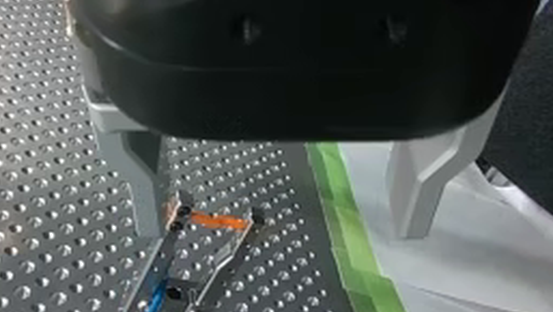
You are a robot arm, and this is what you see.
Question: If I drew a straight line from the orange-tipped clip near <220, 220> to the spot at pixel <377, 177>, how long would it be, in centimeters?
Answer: 47.8 cm.

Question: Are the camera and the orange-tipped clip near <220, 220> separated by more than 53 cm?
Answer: Nope.

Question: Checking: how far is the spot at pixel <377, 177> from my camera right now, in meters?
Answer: 0.681 m.

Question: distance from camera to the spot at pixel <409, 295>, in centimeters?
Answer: 52.9 cm.

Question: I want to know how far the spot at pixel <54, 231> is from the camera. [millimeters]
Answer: 407 mm.

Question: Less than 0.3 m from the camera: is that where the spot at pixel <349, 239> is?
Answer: Nope.

